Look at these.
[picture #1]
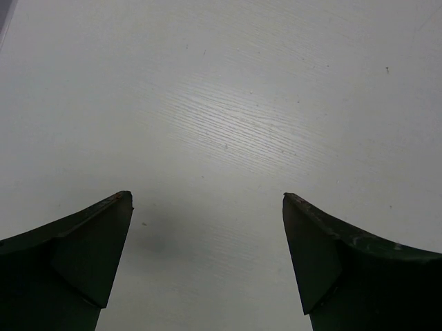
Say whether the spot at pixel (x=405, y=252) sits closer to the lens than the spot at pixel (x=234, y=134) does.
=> yes
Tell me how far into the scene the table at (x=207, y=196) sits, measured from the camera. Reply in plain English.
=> Looks like 37.2 cm.
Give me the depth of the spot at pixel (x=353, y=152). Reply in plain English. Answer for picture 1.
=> The depth is 38.4 cm.
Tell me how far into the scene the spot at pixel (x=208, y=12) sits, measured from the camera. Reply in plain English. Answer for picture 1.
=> The camera is 36.6 cm from the spot at pixel (x=208, y=12).
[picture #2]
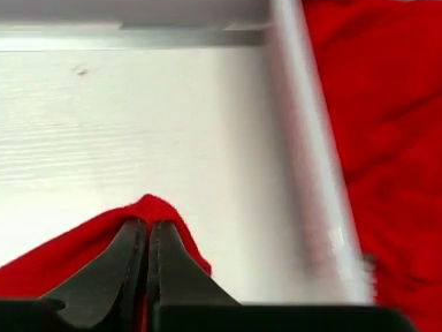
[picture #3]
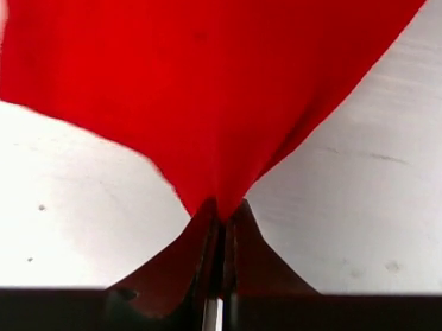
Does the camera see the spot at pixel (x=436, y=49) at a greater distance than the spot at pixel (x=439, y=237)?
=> no
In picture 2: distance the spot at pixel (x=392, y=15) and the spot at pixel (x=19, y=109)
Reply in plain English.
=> About 26.5 cm apart.
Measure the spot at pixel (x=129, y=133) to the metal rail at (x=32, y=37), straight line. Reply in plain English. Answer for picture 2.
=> Just about 10.9 cm.
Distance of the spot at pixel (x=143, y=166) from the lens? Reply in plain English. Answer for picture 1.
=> I'd say 36.6 cm.
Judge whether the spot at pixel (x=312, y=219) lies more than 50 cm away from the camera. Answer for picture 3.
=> no
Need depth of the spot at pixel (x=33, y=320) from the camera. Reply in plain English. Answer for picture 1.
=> It's roughly 7.6 cm from the lens.
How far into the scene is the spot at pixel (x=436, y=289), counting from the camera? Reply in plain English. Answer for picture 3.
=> About 19.4 cm.
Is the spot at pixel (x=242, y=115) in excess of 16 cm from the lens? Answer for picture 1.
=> yes
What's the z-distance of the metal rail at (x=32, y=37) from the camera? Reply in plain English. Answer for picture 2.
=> Roughly 33.9 cm from the viewpoint.
